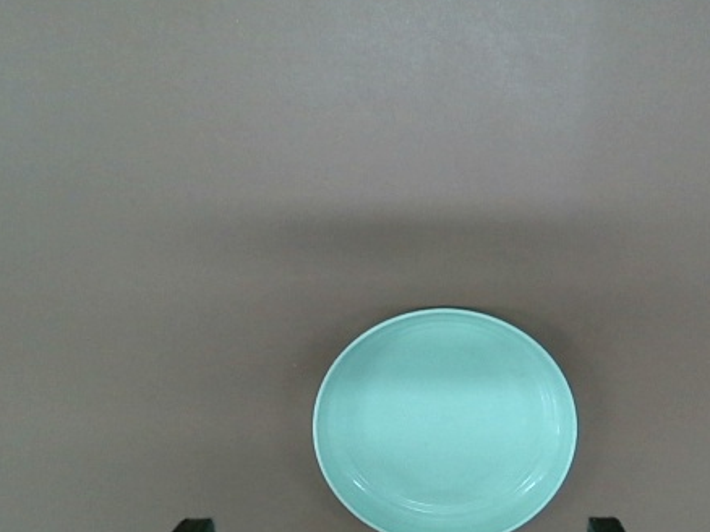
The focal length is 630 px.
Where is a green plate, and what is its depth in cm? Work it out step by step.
Location: (446, 424)
Edge pixels: (313, 427), (576, 427)
Size in the image = 576 - 313 = 263 px
Actual size ≈ 19.7 cm
Distance from the camera = focal length * actual size / size in the image = 630 * 19.7 / 263 = 47.2 cm
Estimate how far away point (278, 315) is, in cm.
47.6
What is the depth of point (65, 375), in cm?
48.9
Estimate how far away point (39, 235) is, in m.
0.46
